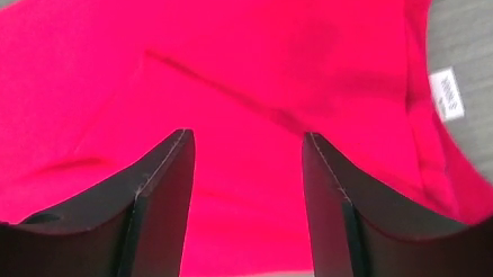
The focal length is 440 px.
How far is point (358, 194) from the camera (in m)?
0.090
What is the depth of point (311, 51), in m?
0.226
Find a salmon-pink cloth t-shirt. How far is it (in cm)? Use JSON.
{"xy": [263, 24], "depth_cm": 23.2}
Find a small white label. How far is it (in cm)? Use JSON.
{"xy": [446, 94], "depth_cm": 21.2}
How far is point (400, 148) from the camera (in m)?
0.214
